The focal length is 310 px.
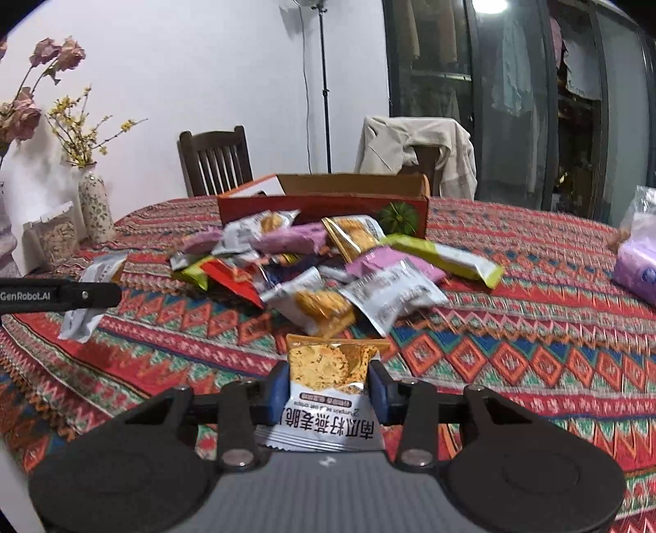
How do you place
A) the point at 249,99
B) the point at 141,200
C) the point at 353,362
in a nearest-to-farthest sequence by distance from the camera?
1. the point at 353,362
2. the point at 141,200
3. the point at 249,99

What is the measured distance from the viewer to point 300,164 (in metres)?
1.752

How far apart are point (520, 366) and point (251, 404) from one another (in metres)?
0.208

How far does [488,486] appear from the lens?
42 millimetres

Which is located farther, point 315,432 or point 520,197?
point 520,197

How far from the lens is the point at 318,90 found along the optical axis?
5.202ft

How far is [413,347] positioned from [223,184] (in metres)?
1.146

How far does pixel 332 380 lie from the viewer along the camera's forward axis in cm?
13.0

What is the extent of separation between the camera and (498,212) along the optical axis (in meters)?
0.575

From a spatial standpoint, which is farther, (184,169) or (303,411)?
(184,169)

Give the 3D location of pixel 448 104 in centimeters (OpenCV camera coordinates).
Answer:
(81.4, -130.7, 165.8)

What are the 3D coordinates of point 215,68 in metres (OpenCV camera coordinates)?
(-0.474, -0.950, 0.943)

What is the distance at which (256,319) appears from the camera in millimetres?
278

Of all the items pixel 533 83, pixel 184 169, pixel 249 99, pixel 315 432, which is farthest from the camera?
pixel 533 83

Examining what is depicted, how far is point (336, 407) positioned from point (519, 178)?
2319mm

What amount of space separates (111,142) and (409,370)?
0.947 m

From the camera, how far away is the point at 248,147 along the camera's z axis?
128.5 cm

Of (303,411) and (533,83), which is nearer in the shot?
(303,411)

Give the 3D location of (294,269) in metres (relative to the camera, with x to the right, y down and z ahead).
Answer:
(-0.037, -0.029, 0.329)

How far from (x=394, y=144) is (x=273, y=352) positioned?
125.0cm

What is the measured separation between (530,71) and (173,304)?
2.450 meters

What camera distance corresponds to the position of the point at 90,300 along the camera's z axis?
0.146 metres

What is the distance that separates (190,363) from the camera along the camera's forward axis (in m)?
0.228
